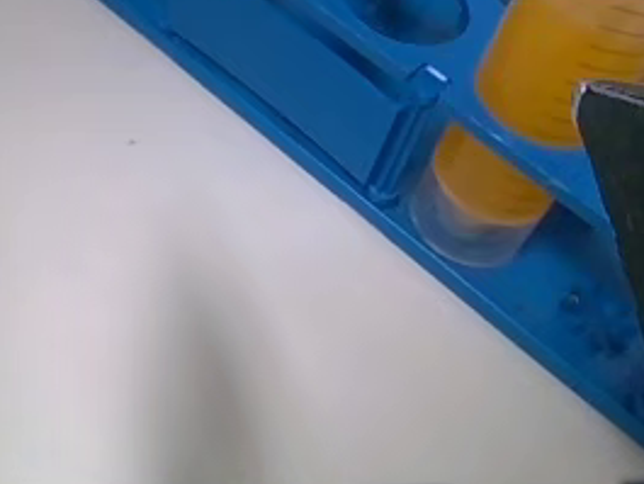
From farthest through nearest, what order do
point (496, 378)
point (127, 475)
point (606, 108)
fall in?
point (496, 378)
point (127, 475)
point (606, 108)

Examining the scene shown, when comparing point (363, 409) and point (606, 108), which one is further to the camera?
point (363, 409)

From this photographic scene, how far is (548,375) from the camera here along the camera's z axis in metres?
0.219

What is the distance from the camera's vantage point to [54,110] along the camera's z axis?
0.222 meters

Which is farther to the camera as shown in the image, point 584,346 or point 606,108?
point 584,346

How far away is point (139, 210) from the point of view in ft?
0.699

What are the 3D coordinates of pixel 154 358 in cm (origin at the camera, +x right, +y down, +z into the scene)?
(-3.3, 2.3, 19.3)

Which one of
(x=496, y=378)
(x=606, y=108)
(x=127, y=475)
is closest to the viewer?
(x=606, y=108)

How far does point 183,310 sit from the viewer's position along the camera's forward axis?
0.202m

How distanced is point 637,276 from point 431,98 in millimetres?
99

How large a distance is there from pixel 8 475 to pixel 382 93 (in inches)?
4.02

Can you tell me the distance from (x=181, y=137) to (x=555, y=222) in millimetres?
87

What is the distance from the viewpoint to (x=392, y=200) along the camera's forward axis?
21.8 centimetres

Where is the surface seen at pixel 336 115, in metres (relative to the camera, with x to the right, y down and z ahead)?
(0.003, -0.028, 0.211)

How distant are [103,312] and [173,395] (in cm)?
2.2

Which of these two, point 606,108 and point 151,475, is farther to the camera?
point 151,475

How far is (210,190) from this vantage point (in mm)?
221

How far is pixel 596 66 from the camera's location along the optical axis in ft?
0.547

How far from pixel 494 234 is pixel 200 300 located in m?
0.062

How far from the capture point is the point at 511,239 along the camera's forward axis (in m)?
0.209

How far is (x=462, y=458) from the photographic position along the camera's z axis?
202 millimetres

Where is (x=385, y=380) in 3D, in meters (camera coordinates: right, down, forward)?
(0.012, 0.028, 0.207)

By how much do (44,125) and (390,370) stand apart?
0.095m
